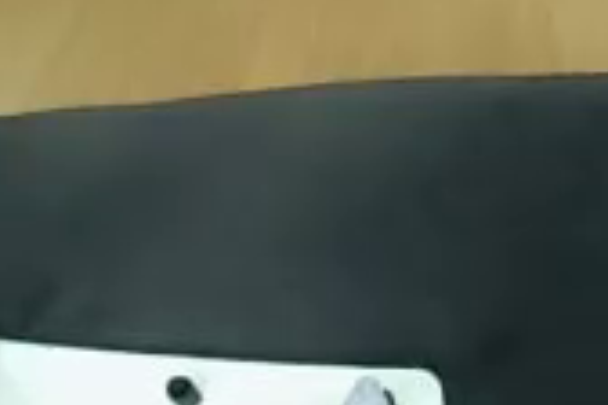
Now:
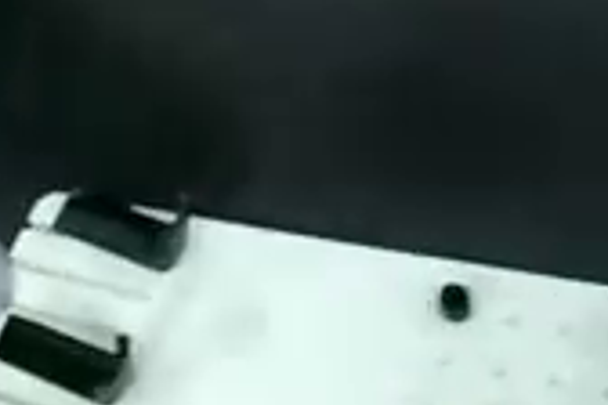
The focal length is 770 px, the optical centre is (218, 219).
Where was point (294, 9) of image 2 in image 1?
[91, 154]
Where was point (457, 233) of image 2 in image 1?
[199, 333]
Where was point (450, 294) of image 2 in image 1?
[177, 386]
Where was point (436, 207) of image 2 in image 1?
[183, 313]
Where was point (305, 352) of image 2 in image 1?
out of view
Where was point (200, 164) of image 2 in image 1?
[5, 296]
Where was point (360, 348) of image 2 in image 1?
out of view
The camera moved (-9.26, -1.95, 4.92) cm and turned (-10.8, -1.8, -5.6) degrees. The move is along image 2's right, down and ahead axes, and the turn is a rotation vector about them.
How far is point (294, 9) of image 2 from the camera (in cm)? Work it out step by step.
Match in image 1: (91, 154)
Lens distortion: too large to triangulate
Depth ≈ 38.8 cm
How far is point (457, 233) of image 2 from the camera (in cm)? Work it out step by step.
Match in image 1: (199, 333)
Lens distortion: too large to triangulate
Depth ≈ 28.9 cm
